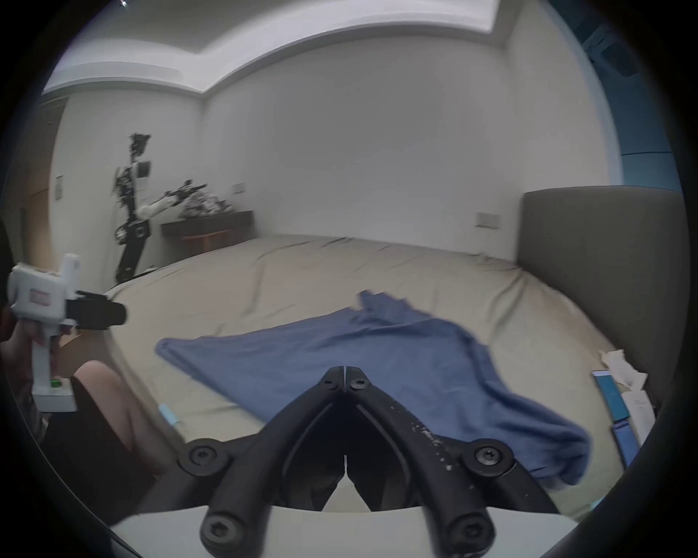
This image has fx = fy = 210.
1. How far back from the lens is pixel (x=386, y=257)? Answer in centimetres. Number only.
108.9
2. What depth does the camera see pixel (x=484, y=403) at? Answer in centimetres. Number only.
24.6
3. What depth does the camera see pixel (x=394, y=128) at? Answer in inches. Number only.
46.5
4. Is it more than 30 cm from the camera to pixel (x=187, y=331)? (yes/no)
yes
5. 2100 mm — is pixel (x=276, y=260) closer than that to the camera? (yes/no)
yes
